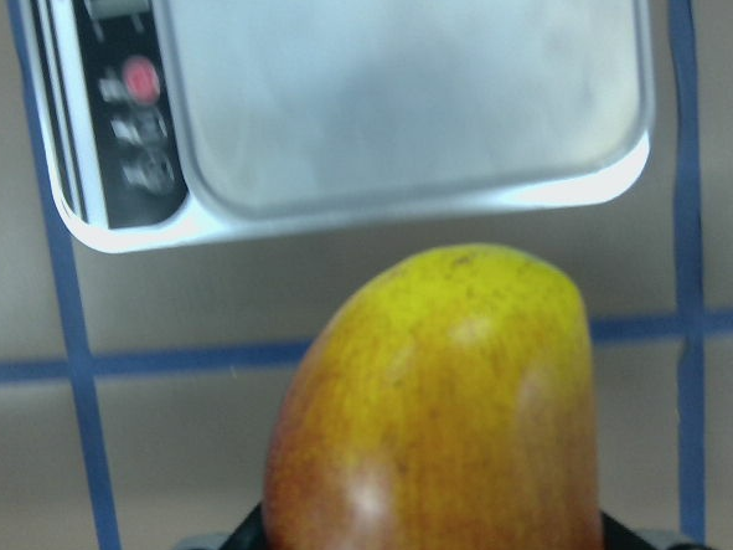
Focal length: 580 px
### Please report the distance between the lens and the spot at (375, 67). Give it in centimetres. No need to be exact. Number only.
18

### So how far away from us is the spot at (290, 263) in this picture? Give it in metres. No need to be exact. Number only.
0.22

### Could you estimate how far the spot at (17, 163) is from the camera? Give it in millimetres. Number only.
228

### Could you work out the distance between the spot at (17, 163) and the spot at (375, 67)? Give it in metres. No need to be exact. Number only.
0.15

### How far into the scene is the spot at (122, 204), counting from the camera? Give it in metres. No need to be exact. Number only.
0.20

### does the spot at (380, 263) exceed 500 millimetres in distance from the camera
Nope

